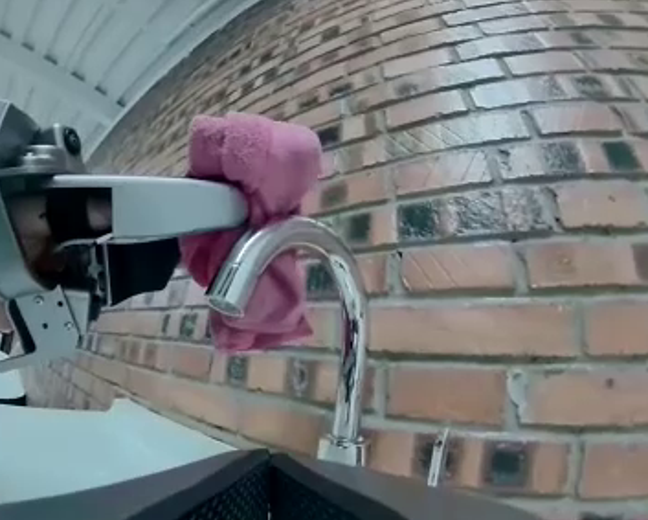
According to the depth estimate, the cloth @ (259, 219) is 15.5 centimeters from the camera.
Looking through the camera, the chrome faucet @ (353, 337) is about 21.6 centimeters away.
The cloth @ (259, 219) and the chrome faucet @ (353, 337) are 12.0 centimeters apart.
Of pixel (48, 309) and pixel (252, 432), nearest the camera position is pixel (48, 309).
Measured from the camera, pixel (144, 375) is 44.0 centimeters away.
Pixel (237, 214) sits 14.9 centimeters from the camera.
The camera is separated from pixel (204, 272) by 15.7 centimeters.
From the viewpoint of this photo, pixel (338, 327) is 31.1 centimeters away.
